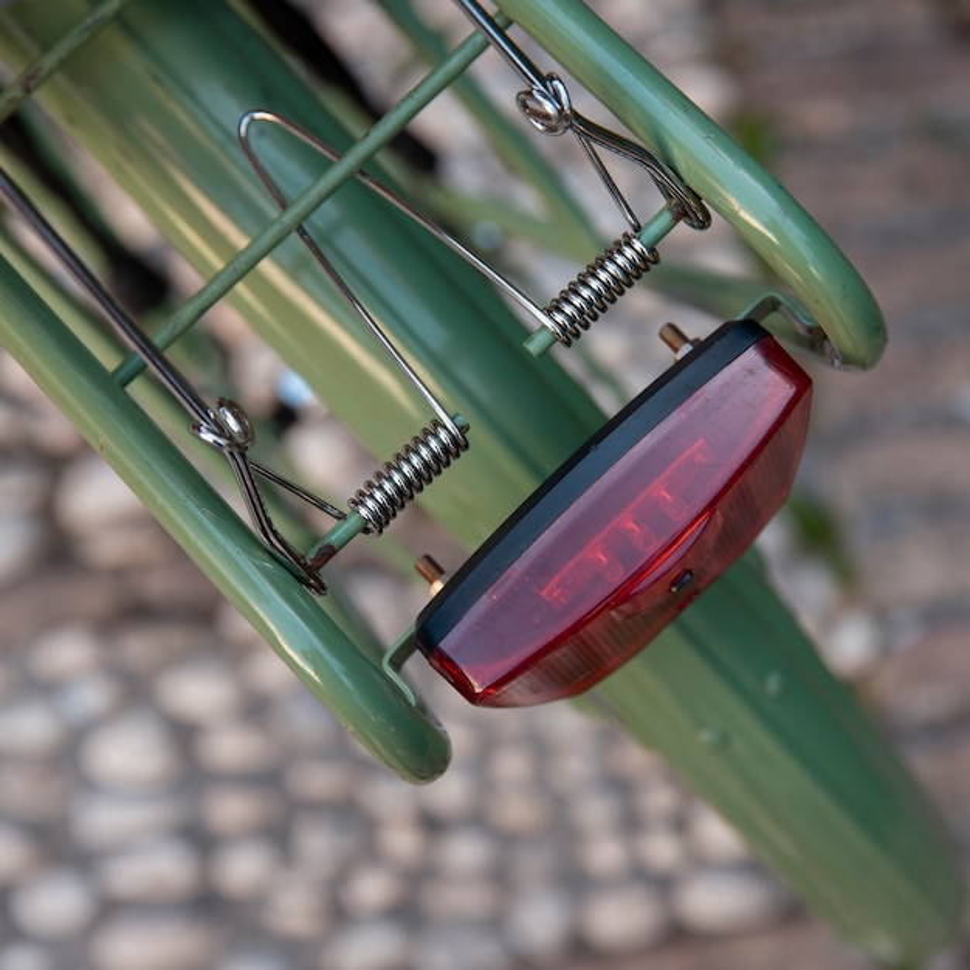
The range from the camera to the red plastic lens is 406 millimeters.
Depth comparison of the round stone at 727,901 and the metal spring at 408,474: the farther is the round stone.
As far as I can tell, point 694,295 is 566 millimeters from the camera.
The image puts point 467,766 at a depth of 946 millimeters.
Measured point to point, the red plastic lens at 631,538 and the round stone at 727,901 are 580 millimeters apart.
